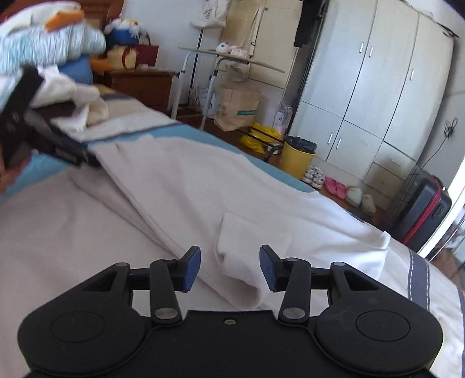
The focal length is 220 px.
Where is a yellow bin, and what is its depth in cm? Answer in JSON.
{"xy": [294, 162], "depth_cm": 138.5}
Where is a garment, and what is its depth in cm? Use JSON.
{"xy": [304, 36], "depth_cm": 102.9}
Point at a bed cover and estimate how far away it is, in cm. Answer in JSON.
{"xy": [89, 263], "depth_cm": 18.6}
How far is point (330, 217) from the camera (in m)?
0.335
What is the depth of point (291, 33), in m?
1.352
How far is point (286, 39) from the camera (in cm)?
140.6
